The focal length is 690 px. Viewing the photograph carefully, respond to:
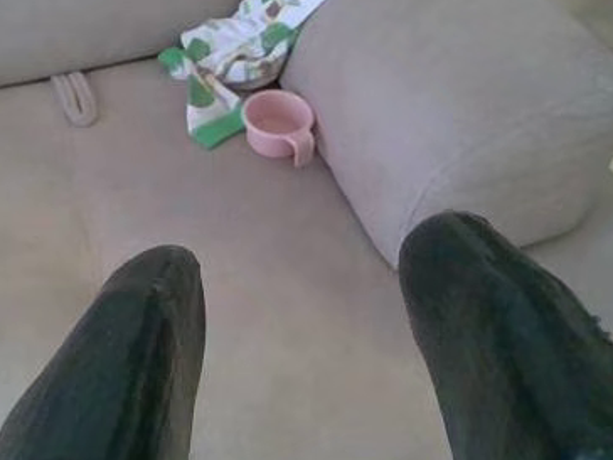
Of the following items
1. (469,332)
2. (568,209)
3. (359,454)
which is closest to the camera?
(469,332)

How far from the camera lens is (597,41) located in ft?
2.08

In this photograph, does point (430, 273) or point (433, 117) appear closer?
point (430, 273)

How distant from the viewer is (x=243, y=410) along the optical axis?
1.843 ft

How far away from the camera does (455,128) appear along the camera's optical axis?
0.59m

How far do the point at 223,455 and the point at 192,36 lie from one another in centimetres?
50.2

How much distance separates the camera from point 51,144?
74.1 cm

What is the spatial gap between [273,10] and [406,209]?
1.016ft

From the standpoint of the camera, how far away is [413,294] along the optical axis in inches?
4.13

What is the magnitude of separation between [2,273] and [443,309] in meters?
0.61

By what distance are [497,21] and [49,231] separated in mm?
472

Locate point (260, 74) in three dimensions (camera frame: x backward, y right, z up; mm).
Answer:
(-797, -55, 182)

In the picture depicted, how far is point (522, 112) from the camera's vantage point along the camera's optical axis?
58.3cm

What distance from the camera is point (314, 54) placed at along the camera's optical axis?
29.04 inches

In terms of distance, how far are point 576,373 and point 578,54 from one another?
606mm

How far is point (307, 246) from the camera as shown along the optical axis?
26.34 inches

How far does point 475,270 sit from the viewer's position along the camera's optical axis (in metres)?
0.09

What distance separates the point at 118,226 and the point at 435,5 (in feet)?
1.24

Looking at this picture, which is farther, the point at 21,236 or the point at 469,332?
the point at 21,236

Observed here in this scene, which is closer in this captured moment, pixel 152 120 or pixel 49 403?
pixel 49 403

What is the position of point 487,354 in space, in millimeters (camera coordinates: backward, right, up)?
(-79, 20, -14)

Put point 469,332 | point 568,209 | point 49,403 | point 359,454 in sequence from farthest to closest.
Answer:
point 568,209 → point 359,454 → point 469,332 → point 49,403

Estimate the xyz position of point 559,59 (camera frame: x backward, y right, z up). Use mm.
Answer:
(-607, 218, 148)
